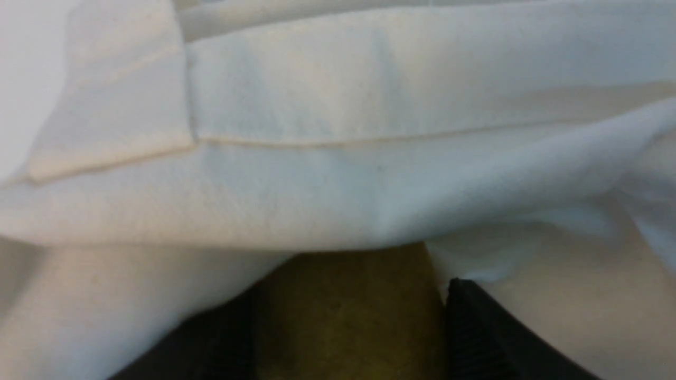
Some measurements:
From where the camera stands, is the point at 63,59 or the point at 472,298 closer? The point at 472,298.
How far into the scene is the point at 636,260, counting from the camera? 151 mm.
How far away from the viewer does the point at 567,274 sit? 149 mm.
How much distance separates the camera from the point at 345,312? 102 mm.
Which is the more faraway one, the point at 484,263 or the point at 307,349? The point at 484,263.
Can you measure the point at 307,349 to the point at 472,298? 37 mm.
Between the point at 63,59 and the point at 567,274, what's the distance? 168 mm.
